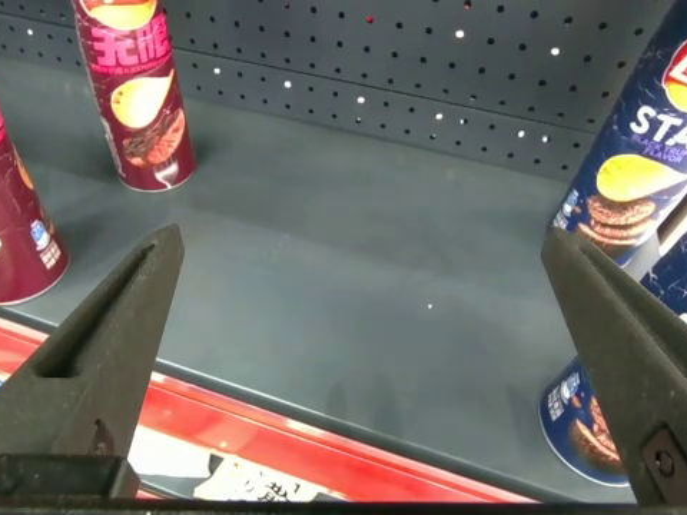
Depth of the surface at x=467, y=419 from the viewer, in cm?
Approximately 27.3 cm.

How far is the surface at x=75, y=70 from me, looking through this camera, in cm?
That's 51.1 cm.

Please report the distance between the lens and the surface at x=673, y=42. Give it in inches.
Looks like 10.5 in.

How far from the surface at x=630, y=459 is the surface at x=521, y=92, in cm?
Around 36.6 cm.

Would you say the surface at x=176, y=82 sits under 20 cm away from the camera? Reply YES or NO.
NO.

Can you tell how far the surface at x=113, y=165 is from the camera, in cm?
Around 40.8 cm.

